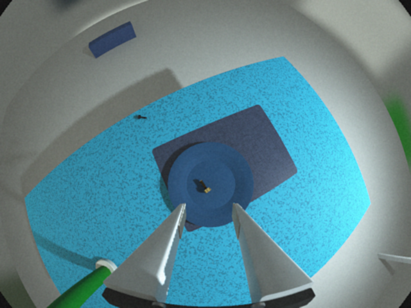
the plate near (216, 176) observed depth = 431mm
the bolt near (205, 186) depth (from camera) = 409mm
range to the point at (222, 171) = 435mm
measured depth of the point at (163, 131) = 468mm
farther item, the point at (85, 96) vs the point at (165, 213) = The point at (85, 96)
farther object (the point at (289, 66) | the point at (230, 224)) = The point at (289, 66)
